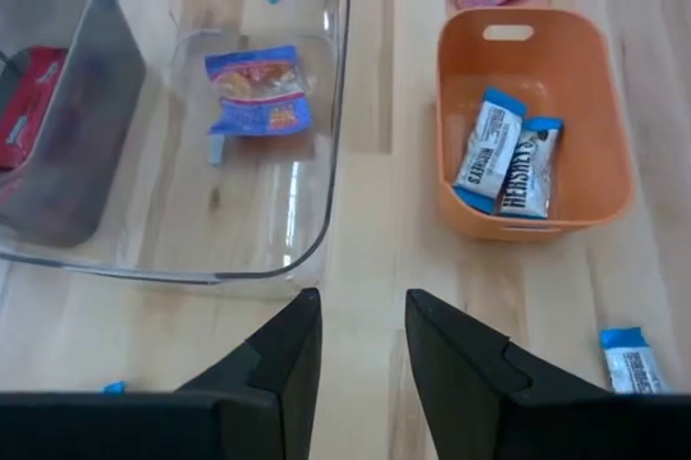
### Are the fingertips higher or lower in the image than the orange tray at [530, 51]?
lower

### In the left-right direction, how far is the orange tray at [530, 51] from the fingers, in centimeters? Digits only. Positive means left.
-13.6

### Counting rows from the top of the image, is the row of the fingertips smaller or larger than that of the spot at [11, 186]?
larger

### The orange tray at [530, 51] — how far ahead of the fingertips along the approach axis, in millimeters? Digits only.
229

